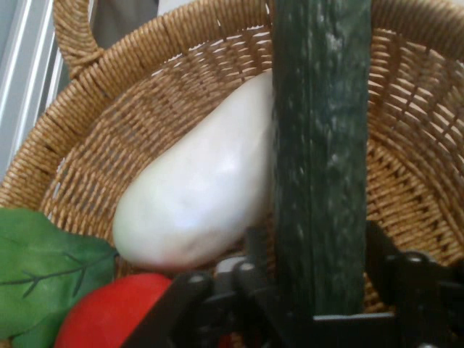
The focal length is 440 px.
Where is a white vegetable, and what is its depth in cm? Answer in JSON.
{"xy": [196, 196], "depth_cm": 19.7}
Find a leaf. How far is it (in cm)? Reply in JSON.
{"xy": [43, 269], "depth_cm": 21.0}
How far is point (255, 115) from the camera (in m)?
0.204
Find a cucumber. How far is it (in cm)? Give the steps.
Pixel: (319, 160)
Endpoints: (275, 157), (365, 159)
Size in the image = √((365 − 275)² + (159 − 157)²) = 90 px
Physical size ≈ 3.4 cm
Distance = focal length × physical size ÷ size in the image = 440 × 3.4 ÷ 90 = 16.6 cm
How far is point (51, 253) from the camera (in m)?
0.215
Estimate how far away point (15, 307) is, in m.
0.197
